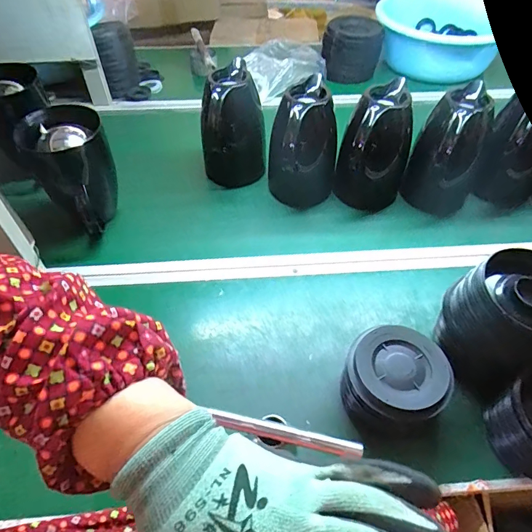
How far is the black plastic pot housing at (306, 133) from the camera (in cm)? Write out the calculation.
Endpoints: (310, 75), (301, 209)
Physical size ≈ 24.9 cm
Size in pixels = √((310 − 301)² + (209 − 75)²) = 134 px
Focal length ≈ 400 px
Distance = focal length × physical size ÷ size in pixels = 400 × 24.9 ÷ 134 = 74.3 cm
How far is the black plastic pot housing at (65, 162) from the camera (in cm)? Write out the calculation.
Endpoints: (50, 106), (95, 237)
Physical size ≈ 23.2 cm
Size in pixels = √((95 − 50)² + (237 − 106)²) = 139 px
Distance = focal length × physical size ÷ size in pixels = 400 × 23.2 ÷ 139 = 66.8 cm
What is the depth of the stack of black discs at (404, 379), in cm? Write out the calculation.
Endpoints: (340, 379), (454, 379)
Physical size ≈ 14.3 cm
Size in pixels = 454 − 340 = 114 px
Distance = focal length × physical size ÷ size in pixels = 400 × 14.3 ÷ 114 = 50.2 cm
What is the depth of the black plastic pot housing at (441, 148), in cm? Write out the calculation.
Endpoints: (479, 78), (433, 215)
Physical size ≈ 26.1 cm
Size in pixels = √((479 − 433)² + (215 − 78)²) = 145 px
Distance = focal length × physical size ÷ size in pixels = 400 × 26.1 ÷ 145 = 72.0 cm
